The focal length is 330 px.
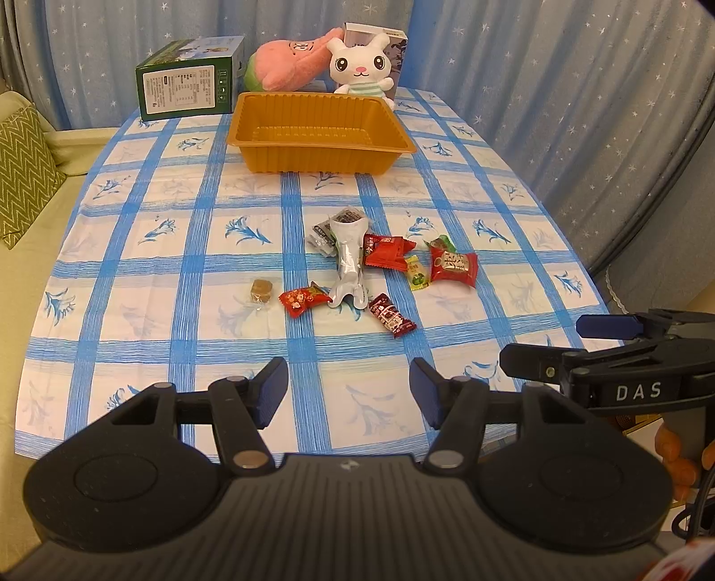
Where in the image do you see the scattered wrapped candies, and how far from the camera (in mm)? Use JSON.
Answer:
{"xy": [386, 255], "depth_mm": 382}

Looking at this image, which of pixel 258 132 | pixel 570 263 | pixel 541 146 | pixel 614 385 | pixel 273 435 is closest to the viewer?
pixel 614 385

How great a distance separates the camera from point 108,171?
1.421 ft

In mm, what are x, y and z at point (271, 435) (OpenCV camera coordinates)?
(-68, 132, 262)

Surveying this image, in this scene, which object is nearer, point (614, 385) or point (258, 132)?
point (614, 385)

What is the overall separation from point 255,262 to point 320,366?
14.6 cm

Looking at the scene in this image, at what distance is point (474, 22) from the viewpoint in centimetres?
65.5

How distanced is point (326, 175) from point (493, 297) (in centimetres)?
30.2

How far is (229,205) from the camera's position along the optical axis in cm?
42.6

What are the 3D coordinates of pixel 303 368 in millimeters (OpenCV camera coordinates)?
(-43, 81, 307)

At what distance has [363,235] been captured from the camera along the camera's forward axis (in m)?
0.379

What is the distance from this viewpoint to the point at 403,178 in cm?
52.4

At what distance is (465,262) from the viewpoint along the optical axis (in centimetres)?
38.4

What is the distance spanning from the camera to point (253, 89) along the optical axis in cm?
62.0

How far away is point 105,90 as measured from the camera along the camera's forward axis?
0.832m

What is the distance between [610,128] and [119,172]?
1430mm

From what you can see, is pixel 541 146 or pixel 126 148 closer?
pixel 126 148

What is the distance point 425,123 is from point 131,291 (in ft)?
2.173
